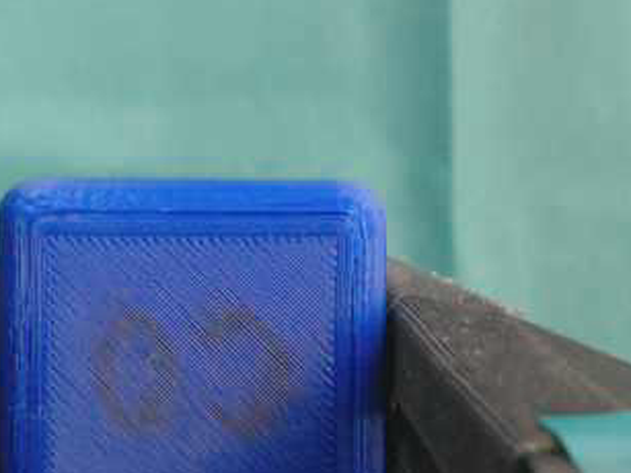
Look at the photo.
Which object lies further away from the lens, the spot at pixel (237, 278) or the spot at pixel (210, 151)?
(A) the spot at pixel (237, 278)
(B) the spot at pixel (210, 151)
B
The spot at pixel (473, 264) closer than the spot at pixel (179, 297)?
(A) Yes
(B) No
B
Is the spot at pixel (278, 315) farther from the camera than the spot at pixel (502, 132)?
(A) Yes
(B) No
B
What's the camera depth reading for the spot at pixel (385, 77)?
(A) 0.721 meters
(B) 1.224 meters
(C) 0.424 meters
C
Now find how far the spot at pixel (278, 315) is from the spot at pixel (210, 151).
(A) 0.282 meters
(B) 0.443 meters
A
